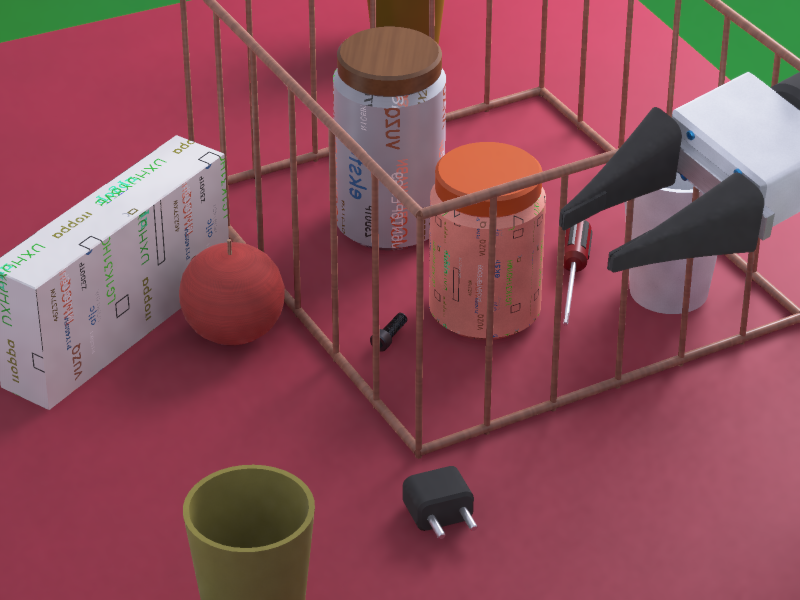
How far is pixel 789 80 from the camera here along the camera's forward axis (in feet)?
3.759

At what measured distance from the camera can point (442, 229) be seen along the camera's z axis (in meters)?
1.387

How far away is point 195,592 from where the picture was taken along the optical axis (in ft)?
4.080

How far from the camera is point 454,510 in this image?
4.200 ft

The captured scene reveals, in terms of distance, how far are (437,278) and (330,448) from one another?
0.138m

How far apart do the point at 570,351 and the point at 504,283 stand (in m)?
0.063

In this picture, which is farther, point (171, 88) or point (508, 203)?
point (171, 88)

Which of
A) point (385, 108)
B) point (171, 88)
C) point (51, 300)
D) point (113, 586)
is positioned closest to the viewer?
point (113, 586)

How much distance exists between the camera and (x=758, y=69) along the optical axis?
11.232 ft

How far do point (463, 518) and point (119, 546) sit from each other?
0.628ft

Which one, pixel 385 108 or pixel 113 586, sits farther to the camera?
pixel 385 108

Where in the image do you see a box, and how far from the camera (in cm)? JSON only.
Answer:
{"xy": [107, 270], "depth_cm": 137.0}

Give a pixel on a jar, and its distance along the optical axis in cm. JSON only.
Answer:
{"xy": [390, 127], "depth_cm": 144.2}

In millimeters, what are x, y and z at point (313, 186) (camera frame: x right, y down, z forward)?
(-59, -77, 1566)

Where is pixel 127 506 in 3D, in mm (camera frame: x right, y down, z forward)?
(-154, 117, 1300)

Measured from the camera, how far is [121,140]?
1.613 metres

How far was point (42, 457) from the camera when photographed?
4.379 feet

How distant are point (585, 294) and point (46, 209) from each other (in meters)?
0.368

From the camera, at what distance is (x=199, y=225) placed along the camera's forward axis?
1437 millimetres
